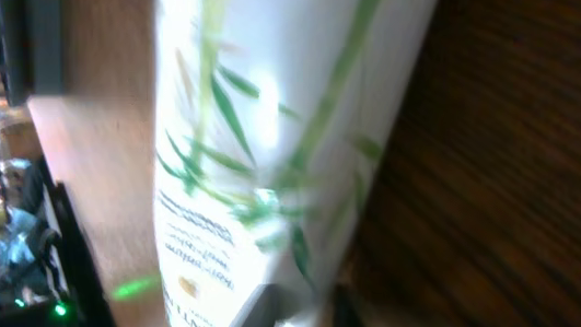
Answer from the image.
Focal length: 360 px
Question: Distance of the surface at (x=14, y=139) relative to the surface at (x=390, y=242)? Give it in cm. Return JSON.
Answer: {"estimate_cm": 264.6}

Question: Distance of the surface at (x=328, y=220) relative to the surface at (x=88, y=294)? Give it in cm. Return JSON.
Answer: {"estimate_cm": 38.1}

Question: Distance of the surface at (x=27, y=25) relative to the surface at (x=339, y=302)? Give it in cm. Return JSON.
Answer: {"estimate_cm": 39.8}

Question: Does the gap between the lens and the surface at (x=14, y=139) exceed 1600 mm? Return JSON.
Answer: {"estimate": true}

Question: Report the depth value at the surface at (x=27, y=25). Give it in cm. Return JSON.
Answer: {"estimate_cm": 33.8}

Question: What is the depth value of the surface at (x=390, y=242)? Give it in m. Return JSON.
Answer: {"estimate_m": 0.089}

